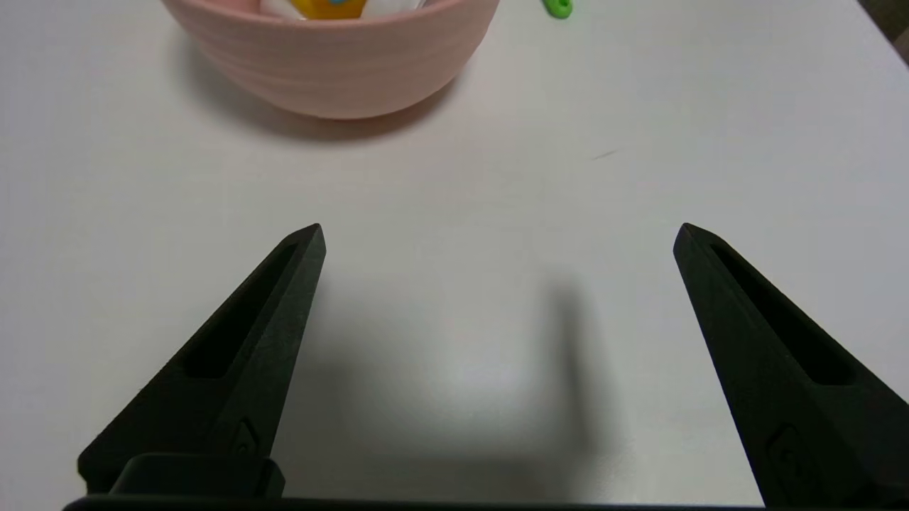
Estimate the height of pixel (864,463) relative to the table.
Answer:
0.106m
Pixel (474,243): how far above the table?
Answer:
0.000m
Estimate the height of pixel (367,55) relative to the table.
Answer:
0.064m
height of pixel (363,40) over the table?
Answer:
0.070m
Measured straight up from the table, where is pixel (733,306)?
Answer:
0.090m
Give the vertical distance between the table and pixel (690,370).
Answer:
0.000m
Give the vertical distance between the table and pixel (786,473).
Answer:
0.091m
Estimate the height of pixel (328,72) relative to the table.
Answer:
0.056m
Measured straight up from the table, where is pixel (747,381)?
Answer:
0.088m
